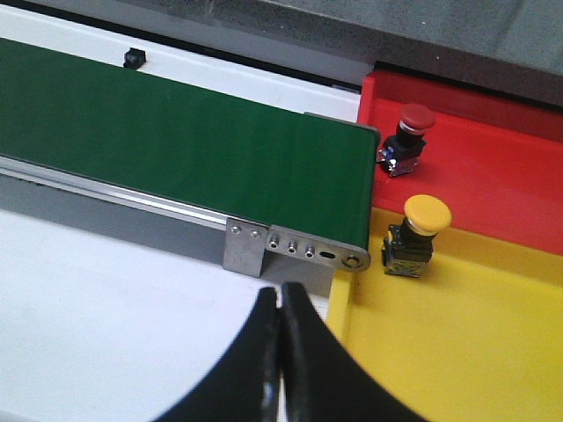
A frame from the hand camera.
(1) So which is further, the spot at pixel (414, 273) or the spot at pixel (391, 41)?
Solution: the spot at pixel (391, 41)
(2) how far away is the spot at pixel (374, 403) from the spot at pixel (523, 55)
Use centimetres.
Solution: 57.9 cm
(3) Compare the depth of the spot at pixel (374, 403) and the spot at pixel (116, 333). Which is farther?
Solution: the spot at pixel (116, 333)
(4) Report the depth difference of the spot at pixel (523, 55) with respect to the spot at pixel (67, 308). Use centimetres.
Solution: 19.0 cm
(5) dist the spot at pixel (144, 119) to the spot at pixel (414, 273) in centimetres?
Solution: 28.0 cm
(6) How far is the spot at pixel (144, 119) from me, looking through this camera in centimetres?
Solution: 39.1 cm
